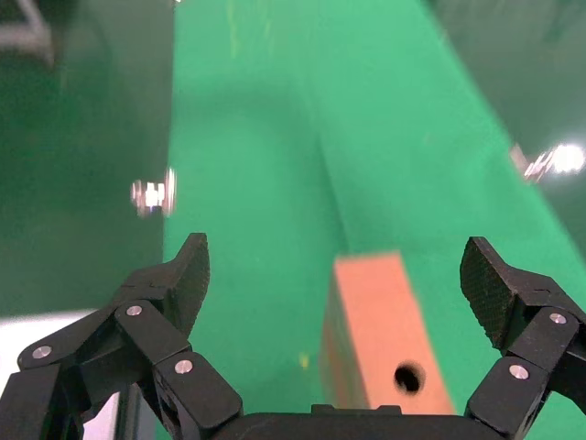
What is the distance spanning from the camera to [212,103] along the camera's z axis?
2.513 feet

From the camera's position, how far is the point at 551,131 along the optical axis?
661 mm

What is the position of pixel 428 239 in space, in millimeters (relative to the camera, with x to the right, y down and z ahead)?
(194, 28, 561)

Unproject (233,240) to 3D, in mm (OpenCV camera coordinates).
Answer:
(-86, 31, 592)

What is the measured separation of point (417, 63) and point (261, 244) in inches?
19.46

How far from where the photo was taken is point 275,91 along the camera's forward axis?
0.767 meters

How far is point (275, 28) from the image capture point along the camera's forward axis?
87.8 cm

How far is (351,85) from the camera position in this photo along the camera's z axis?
75.9 centimetres

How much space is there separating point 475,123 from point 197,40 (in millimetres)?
605

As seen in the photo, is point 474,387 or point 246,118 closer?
point 474,387

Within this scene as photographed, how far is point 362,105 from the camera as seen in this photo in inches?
28.64

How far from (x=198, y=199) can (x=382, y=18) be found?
1.908 feet

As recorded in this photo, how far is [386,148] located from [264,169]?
20.9 cm

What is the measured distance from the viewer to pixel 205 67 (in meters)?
0.828

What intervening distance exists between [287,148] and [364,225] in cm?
19.9

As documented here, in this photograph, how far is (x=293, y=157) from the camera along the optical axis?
672 millimetres

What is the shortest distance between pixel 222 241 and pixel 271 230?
0.074m

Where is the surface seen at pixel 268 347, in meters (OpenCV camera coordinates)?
(-0.030, 0.159, 0.497)

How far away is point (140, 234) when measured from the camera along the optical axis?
627 mm

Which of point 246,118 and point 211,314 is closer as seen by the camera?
point 211,314
